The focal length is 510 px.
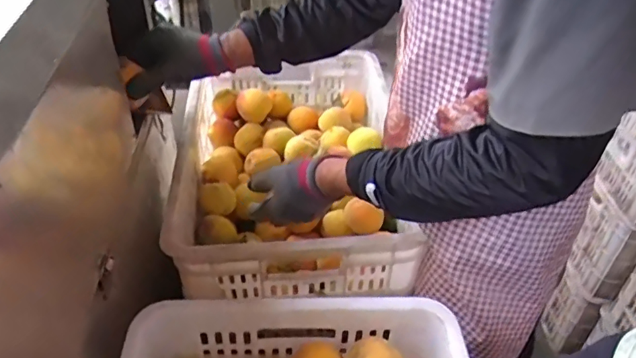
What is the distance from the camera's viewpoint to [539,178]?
0.43 meters

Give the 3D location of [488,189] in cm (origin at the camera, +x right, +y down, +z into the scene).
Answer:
(15.6, 1.0, 46.6)

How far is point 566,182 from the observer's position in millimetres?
448

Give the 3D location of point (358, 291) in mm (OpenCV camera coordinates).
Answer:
(58, 160, 721)

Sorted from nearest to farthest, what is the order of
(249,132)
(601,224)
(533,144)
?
(533,144) → (249,132) → (601,224)

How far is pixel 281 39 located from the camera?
2.245ft

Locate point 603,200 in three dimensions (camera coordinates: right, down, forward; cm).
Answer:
(76.7, 5.8, 136.9)

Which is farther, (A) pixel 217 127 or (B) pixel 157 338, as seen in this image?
(A) pixel 217 127

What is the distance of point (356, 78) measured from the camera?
3.548ft

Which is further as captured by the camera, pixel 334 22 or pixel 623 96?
pixel 334 22

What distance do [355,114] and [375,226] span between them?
33.0cm

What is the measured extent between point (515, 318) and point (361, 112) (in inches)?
20.22

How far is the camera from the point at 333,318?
0.58 m

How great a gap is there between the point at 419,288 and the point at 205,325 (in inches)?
12.26

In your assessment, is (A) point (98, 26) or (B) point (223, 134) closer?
(A) point (98, 26)

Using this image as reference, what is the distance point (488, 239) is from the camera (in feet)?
1.99

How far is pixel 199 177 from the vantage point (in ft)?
2.82

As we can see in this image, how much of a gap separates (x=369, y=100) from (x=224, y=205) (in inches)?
15.14

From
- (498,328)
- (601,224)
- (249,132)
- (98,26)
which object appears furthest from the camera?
(601,224)

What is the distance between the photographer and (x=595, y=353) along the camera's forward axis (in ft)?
1.15

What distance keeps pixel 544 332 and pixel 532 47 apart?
153.5cm

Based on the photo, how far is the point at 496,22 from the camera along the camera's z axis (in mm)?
389

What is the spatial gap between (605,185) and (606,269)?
0.23 meters
